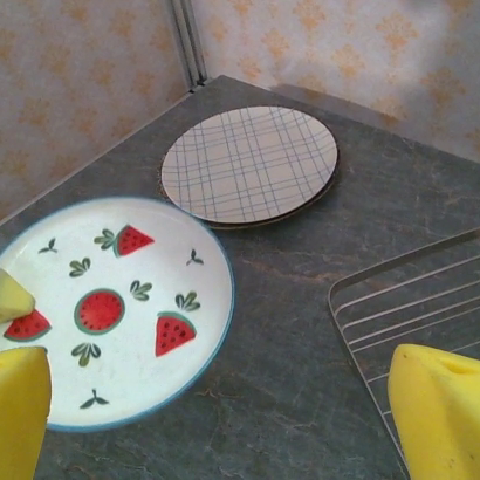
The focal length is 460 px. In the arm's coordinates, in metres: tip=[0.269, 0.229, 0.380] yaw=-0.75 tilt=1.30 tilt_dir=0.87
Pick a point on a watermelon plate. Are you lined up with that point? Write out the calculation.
Watermelon plate: pixel (114, 310)
Spot straight below the gripper: below the image
Error right in the image ≈ -0.120 m
Error up in the image ≈ 0.161 m
Image right, in the arm's axes = (cos(yaw), sin(yaw)) = (cos(-0.75), sin(-0.75)) = (0.732, -0.682)
Image up, in the arm's axes = (-sin(yaw), cos(yaw)) = (0.682, 0.732)
Move = error right × image right + error up × image up = -0.120 × (0.732, -0.682) + 0.161 × (0.682, 0.732) = (0.022, 0.200) m
Goal = tip + move = (0.269, 0.229) + (0.022, 0.200) = (0.291, 0.429) m
Distance to move = √(0.022² + 0.200²) = 0.201 m
Lined up (within 0.02 m)? 0.201 ≥ 0.02, so no
